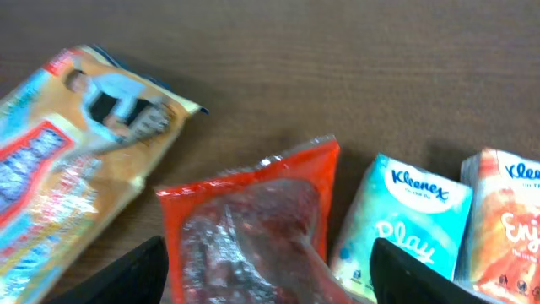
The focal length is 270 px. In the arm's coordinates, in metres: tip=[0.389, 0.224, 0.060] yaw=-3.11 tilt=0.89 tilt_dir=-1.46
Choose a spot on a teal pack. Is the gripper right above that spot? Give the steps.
Teal pack: pixel (411, 205)
Spot straight below the gripper: (278, 264)
Error right in the image ≈ 0.069 m
Error up in the image ≈ 0.026 m
Image right, in the arm's axes = (cos(yaw), sin(yaw)) = (cos(-3.11), sin(-3.11)) = (-1.000, -0.032)
Image up, in the arm's axes = (-sin(yaw), cos(yaw)) = (0.032, -1.000)
Move = error right × image right + error up × image up = 0.069 × (-1.000, -0.032) + 0.026 × (0.032, -1.000) = (-0.068, -0.028) m
Target = tip + move = (0.389, 0.224) + (-0.068, -0.028) = (0.321, 0.196) m
Distance to move = √((-0.068)² + (-0.028)²) = 0.074 m
Lined up (within 0.02 m)? 0.074 ≥ 0.02, so no
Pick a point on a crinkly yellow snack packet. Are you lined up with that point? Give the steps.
Crinkly yellow snack packet: pixel (93, 117)
Spot straight below the gripper: (278, 264)
Error right in the image ≈ -0.119 m
Error up in the image ≈ 0.088 m
Image right, in the arm's axes = (cos(yaw), sin(yaw)) = (cos(-3.11), sin(-3.11)) = (-1.000, -0.032)
Image up, in the arm's axes = (-sin(yaw), cos(yaw)) = (0.032, -1.000)
Move = error right × image right + error up × image up = -0.119 × (-1.000, -0.032) + 0.088 × (0.032, -1.000) = (0.122, -0.084) m
Target = tip + move = (0.389, 0.224) + (0.122, -0.084) = (0.511, 0.140) m
Distance to move = √(0.122² + (-0.084)²) = 0.148 m
Lined up (within 0.02 m)? 0.148 ≥ 0.02, so no
